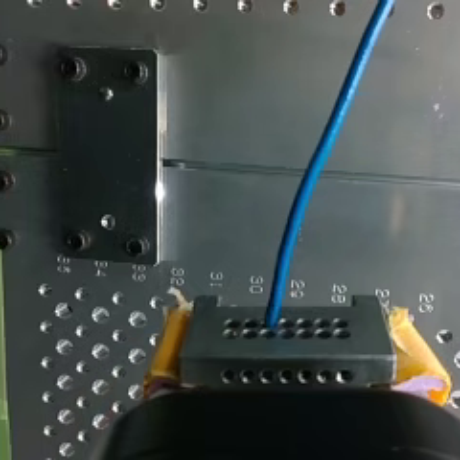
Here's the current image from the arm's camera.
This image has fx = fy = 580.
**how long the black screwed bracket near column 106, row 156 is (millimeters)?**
I'd guess 97 millimeters.

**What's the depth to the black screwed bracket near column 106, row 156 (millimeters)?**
The camera is 273 millimeters from the black screwed bracket near column 106, row 156.

